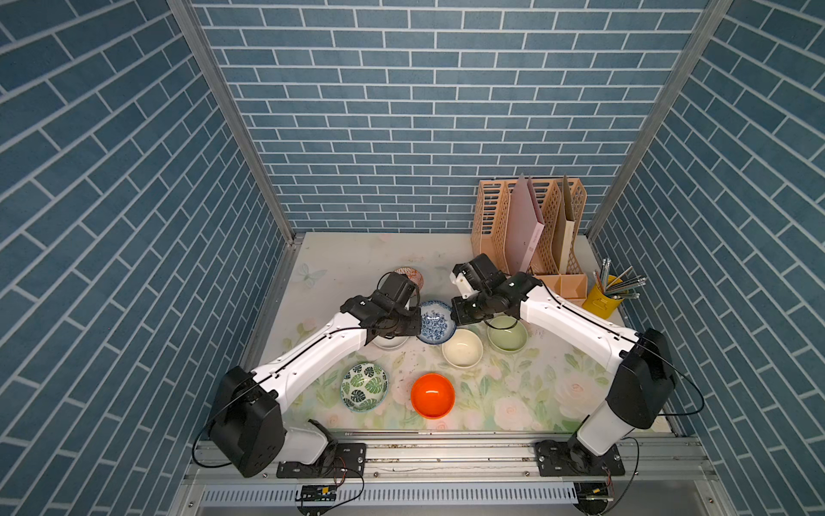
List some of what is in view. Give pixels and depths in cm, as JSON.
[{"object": "green leaf patterned bowl", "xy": [364, 385], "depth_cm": 86.0}, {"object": "pens bundle in cup", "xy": [624, 284], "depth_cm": 95.0}, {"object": "orange bowl", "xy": [432, 395], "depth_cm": 83.5}, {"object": "aluminium mounting rail", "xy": [392, 457], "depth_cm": 77.2}, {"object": "peach plastic file organizer", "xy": [490, 220], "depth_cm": 114.6}, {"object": "beige folder", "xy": [563, 235], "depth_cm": 89.6}]
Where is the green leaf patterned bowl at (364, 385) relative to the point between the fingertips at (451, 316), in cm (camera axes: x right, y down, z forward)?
-23.5, 19.3, 2.5
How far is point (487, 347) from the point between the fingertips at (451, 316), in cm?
19.1
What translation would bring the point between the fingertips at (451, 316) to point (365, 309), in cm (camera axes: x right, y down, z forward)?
-17.7, -5.4, -25.3
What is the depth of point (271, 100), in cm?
87.7
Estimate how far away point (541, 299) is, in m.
0.562
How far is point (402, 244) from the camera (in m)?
1.215
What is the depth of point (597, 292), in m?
0.943
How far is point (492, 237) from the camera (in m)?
1.209
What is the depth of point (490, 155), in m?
1.003
